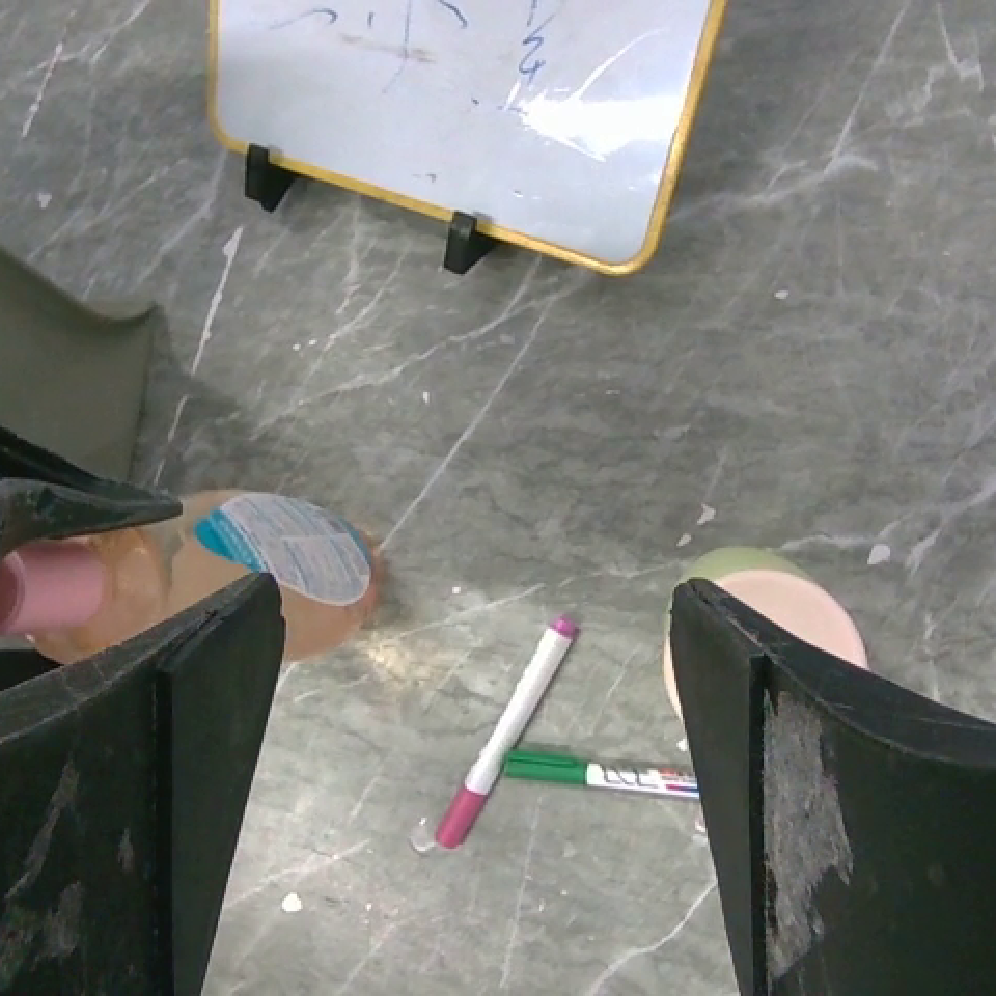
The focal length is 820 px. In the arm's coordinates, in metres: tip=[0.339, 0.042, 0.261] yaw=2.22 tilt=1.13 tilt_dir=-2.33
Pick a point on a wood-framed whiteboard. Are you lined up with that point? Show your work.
Wood-framed whiteboard: at (526, 115)
Going straight down, the gripper lands at: (673, 642)
Offset right in the image ≈ -0.053 m
Offset up in the image ≈ 0.254 m
Image right, in the arm's axes = (cos(yaw), sin(yaw)) = (cos(2.22), sin(2.22)) = (-0.605, 0.797)
Image up, in the arm's axes = (-sin(yaw), cos(yaw)) = (-0.797, -0.605)
Move = offset right × image right + offset up × image up = -0.053 × (-0.605, 0.797) + 0.254 × (-0.797, -0.605) = (-0.170, -0.196) m
New position = tip + move = (0.339, 0.042) + (-0.170, -0.196) = (0.169, -0.154) m
Length of the move = √((-0.170)² + (-0.196)²) = 0.259 m
Lined up (within 0.02 m)? 0.259 ≥ 0.02, so no
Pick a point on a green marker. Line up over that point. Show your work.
Green marker: at (536, 766)
Going straight down, the gripper lands at: (673, 642)
Offset right in the image ≈ -0.064 m
Offset up in the image ≈ -0.057 m
Image right, in the arm's axes = (cos(yaw), sin(yaw)) = (cos(2.22), sin(2.22)) = (-0.605, 0.797)
Image up, in the arm's axes = (-sin(yaw), cos(yaw)) = (-0.797, -0.605)
Move = offset right × image right + offset up × image up = -0.064 × (-0.605, 0.797) + (-0.057) × (-0.797, -0.605) = (0.084, -0.017) m
New position = tip + move = (0.339, 0.042) + (0.084, -0.017) = (0.423, 0.025) m
Length of the move = √(0.084² + (-0.017)²) = 0.086 m
Lined up before moving (within 0.02 m)? 0.086 ≥ 0.02, so no
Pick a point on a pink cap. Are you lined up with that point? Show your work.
Pink cap: at (46, 586)
Going straight down, the gripper lands at: (673, 642)
Offset right in the image ≈ -0.169 m
Offset up in the image ≈ 0.011 m
Image right, in the arm's axes = (cos(yaw), sin(yaw)) = (cos(2.22), sin(2.22)) = (-0.605, 0.797)
Image up, in the arm's axes = (-sin(yaw), cos(yaw)) = (-0.797, -0.605)
Move = offset right × image right + offset up × image up = -0.169 × (-0.605, 0.797) + 0.011 × (-0.797, -0.605) = (0.093, -0.141) m
New position = tip + move = (0.339, 0.042) + (0.093, -0.141) = (0.432, -0.099) m
Length of the move = √(0.093² + (-0.141)²) = 0.169 m
Lined up (within 0.02 m)? 0.169 ≥ 0.02, so no
